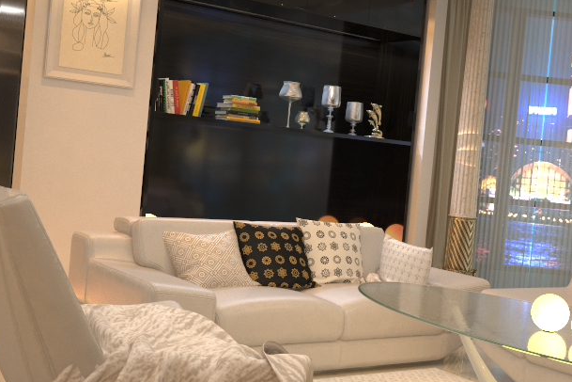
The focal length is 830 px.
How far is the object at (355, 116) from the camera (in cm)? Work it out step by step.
Edge pixels: (355, 101), (352, 135)
Physical span ≈ 29.7 cm
Apparent span = √((355 - 352)² + (135 - 101)²) = 34 px
Distance from the camera = focal length × physical span / apparent span = 830 × 29.7 / 34 = 725.0 cm
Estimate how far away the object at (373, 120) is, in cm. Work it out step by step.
Edge pixels: (373, 103), (374, 137)
Physical span ≈ 29.6 cm
Apparent span = √((374 - 373)² + (137 - 103)²) = 34 px
Distance from the camera = focal length × physical span / apparent span = 830 × 29.6 / 34 = 722.6 cm
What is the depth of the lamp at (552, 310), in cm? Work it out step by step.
Edge pixels: (530, 312), (569, 312)
Physical span ≈ 15.1 cm
Apparent span = 569 - 530 = 39 px
Distance from the camera = focal length × physical span / apparent span = 830 × 15.1 / 39 = 321.4 cm
